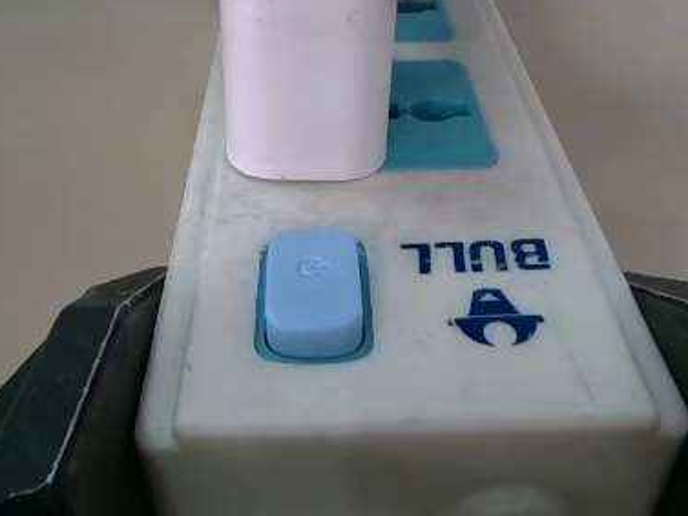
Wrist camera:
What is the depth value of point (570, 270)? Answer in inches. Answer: approx. 3.3 inches
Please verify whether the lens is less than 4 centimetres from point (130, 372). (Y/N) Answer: N
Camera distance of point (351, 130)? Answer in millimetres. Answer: approx. 93 millimetres
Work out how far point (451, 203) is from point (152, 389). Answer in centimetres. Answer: approx. 4.4 centimetres
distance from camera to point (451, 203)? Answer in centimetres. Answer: approx. 9.4 centimetres
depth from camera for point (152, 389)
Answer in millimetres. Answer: approx. 72 millimetres
